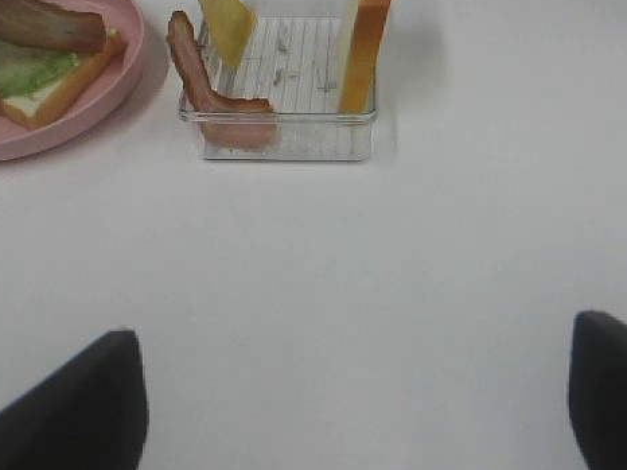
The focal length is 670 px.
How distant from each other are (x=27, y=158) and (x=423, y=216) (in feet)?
0.929

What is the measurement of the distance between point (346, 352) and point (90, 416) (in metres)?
0.293

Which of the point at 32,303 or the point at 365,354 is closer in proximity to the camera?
the point at 365,354

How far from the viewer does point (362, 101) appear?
47.1 centimetres

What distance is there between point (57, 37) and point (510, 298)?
373 millimetres

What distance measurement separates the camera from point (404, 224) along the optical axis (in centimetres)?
43.9

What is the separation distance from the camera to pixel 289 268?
423 mm

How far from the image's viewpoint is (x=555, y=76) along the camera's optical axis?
519 mm

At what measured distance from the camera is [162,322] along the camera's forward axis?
405 mm

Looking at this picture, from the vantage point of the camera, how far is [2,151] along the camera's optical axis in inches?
18.36

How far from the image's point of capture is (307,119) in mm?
442

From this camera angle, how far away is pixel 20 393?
1.257 feet

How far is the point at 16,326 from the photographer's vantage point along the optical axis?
1.341 ft

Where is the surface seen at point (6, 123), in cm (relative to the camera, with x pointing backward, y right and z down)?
(-50.5, -22.5, -8.3)

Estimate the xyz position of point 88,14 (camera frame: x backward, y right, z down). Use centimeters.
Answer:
(-52.4, -17.4, -17.1)

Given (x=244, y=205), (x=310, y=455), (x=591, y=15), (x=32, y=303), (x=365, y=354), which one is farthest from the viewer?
(x=591, y=15)

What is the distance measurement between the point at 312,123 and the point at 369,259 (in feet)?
0.323

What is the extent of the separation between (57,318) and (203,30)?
229mm

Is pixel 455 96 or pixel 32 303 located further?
pixel 455 96

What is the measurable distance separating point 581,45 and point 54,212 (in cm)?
42.7

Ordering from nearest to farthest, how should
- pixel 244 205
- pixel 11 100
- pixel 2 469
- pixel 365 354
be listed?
pixel 2 469
pixel 365 354
pixel 244 205
pixel 11 100

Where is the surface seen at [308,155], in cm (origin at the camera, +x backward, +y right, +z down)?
(-47.2, -0.3, -5.6)

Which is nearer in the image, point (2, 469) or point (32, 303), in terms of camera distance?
point (2, 469)
